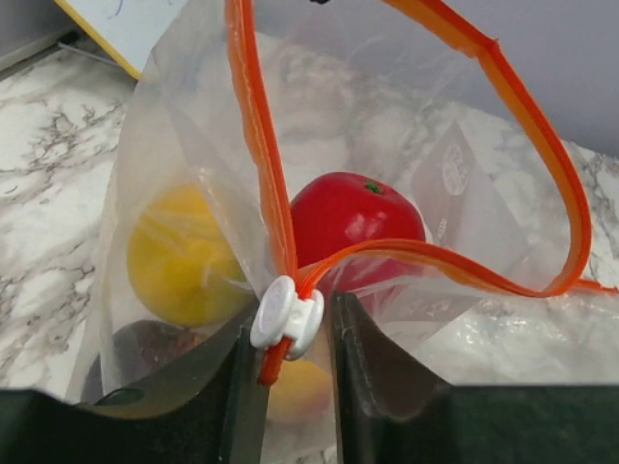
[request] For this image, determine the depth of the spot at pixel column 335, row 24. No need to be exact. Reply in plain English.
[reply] Looking through the camera, the spot at pixel column 335, row 24 is about 70 cm away.
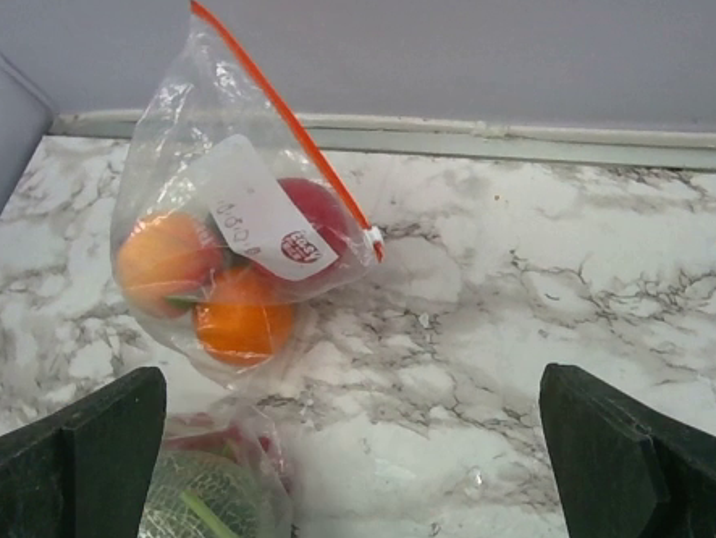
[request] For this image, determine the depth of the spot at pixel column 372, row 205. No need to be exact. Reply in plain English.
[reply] Looking through the camera, the spot at pixel column 372, row 205 is about 56 cm away.
